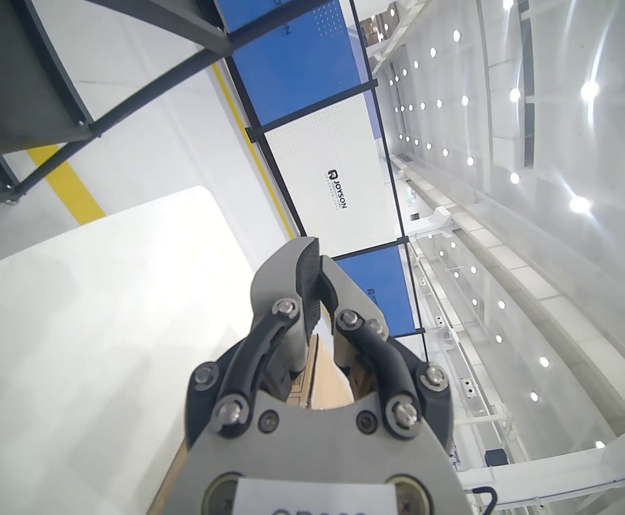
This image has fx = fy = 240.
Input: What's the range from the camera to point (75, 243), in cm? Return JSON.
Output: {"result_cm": 22.3}
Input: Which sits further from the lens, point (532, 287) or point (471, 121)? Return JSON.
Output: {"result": "point (471, 121)"}
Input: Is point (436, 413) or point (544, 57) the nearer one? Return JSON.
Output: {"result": "point (436, 413)"}
